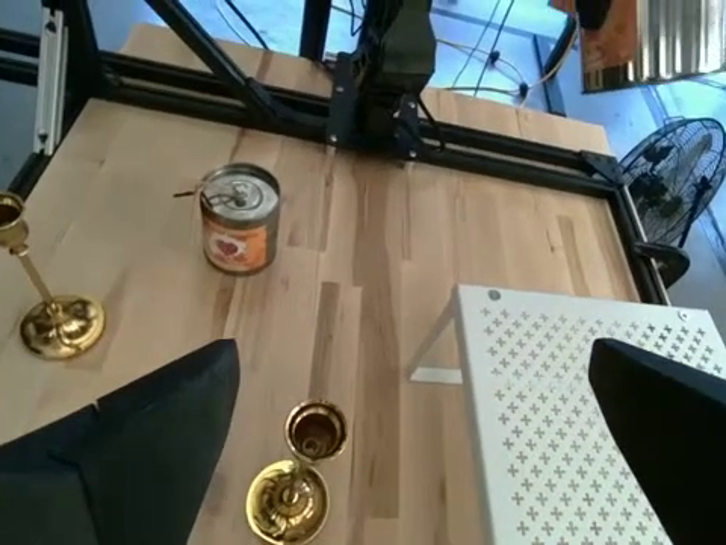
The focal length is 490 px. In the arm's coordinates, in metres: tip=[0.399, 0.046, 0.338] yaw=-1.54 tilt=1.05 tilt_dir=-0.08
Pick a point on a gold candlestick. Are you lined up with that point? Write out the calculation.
Gold candlestick: at (61, 327)
Where the gripper would land, going straight down: below the picture
Gap right in the picture: about -0.234 m
Gap up in the picture: about 0.175 m
Picture right, in the arm's axes = (cos(yaw), sin(yaw)) = (cos(-1.54), sin(-1.54)) = (0.031, -1.000)
Picture up, in the arm's axes = (-sin(yaw), cos(yaw)) = (1.000, 0.031)
Move = gap right * picture right + gap up * picture up = -0.234 * (0.031, -1.000) + 0.175 * (1.000, 0.031) = (0.168, 0.239) m
New position = tip + move = (0.399, 0.046) + (0.168, 0.239) = (0.567, 0.285) m
Length of the move = sqrt(0.168^2 + 0.239^2) = 0.292 m
Lined up (within 0.02 m)? 0.292 >= 0.02, so no
